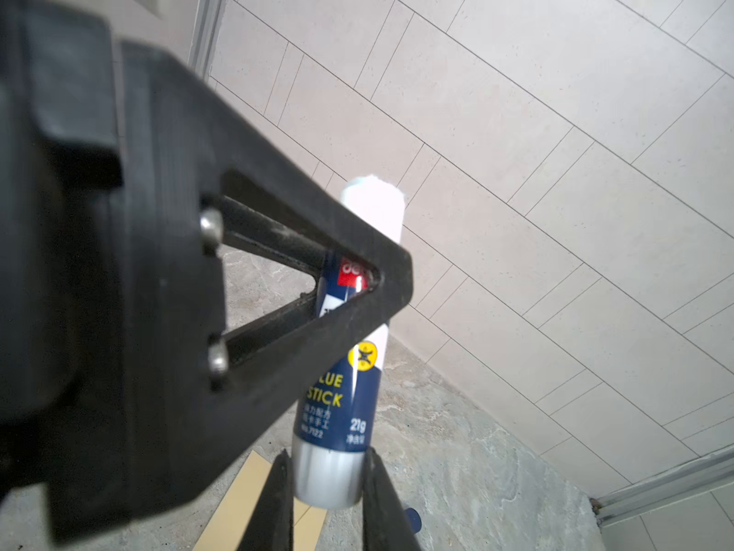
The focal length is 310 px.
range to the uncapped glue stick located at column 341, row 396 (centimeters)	8.9
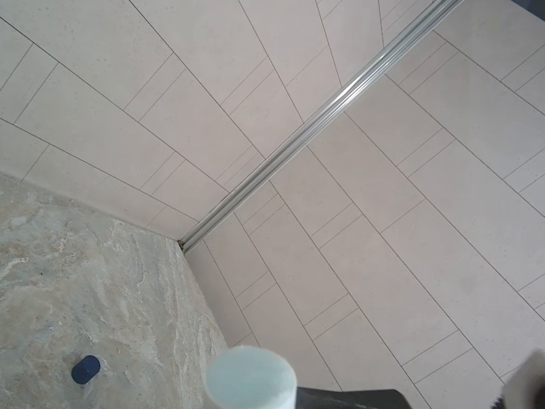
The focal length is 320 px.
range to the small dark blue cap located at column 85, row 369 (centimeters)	36.2
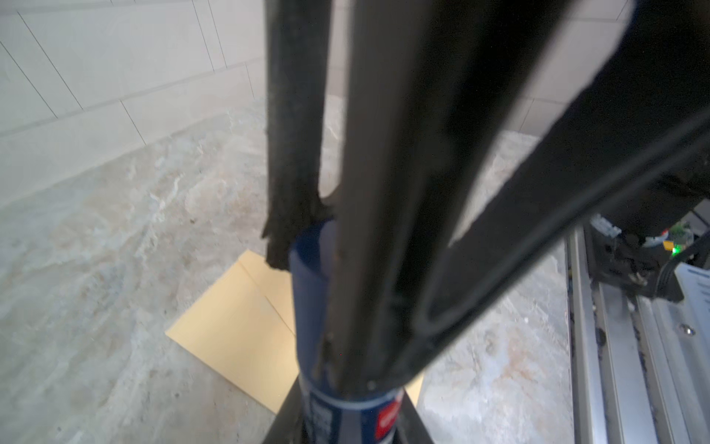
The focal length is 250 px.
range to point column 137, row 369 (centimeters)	21.2
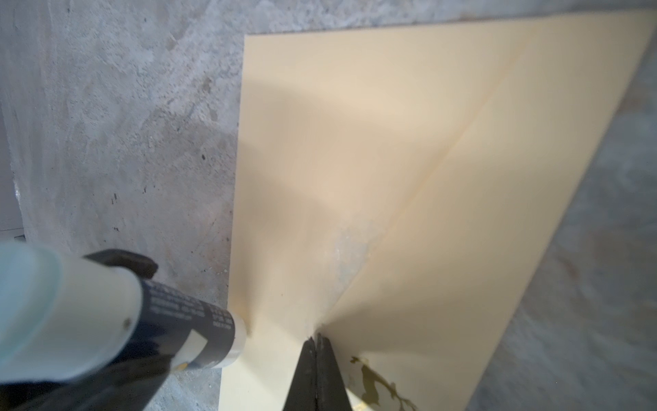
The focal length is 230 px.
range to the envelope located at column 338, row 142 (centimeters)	8.1
